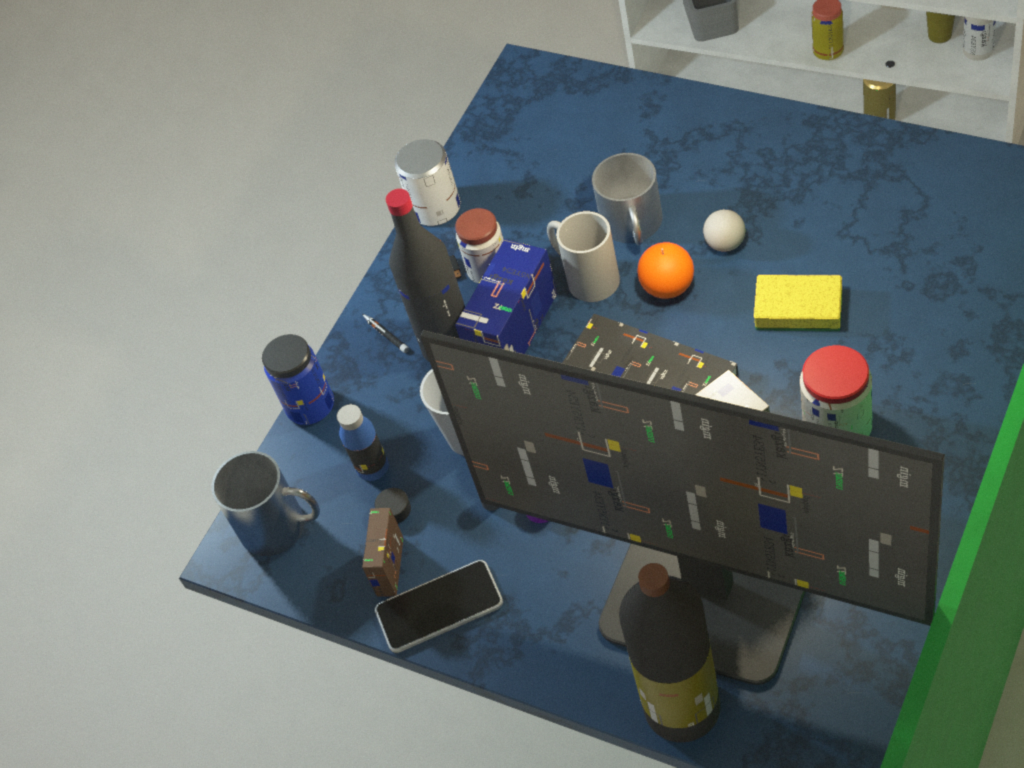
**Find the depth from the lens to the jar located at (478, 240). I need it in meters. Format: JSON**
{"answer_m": 2.24}

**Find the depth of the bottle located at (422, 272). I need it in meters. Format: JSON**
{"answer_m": 2.10}

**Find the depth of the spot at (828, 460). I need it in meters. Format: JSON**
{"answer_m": 1.61}

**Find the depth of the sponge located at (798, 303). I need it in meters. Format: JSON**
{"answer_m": 2.17}

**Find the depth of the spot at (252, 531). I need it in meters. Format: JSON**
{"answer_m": 2.08}

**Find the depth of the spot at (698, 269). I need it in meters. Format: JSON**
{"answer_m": 2.27}

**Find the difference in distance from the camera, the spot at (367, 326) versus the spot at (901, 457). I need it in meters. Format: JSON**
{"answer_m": 0.77}

